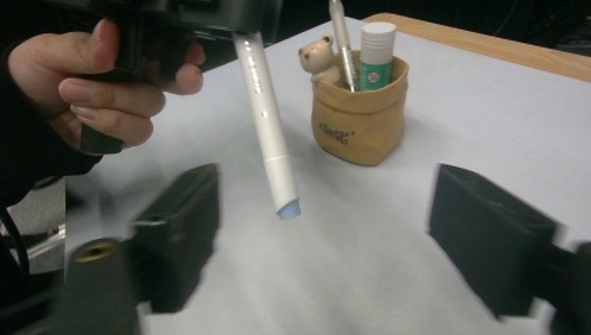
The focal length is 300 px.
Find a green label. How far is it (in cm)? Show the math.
Location: (374, 76)
Edges: (360, 76), (389, 76)
Size in the image = 389 - 360 = 29 px
True size: about 2.3 cm
Depth = focal length * true size / size in the image = 300 * 2.3 / 29 = 23.8 cm
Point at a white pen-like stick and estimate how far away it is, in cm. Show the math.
Location: (247, 41)
Edges: (256, 126), (279, 121)
Size in the image = sqrt((279 - 256)^2 + (126 - 121)^2) = 24 px
True size: about 1.1 cm
Depth = focal length * true size / size in the image = 300 * 1.1 / 24 = 13.8 cm
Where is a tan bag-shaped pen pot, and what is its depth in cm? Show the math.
Location: (357, 119)
Edges: (312, 105), (401, 113)
Size in the image = sqrt((401 - 312)^2 + (113 - 105)^2) = 89 px
True size: about 7.4 cm
Depth = focal length * true size / size in the image = 300 * 7.4 / 89 = 24.9 cm
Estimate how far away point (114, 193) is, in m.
0.305
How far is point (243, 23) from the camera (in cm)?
12.7
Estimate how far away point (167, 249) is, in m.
0.065
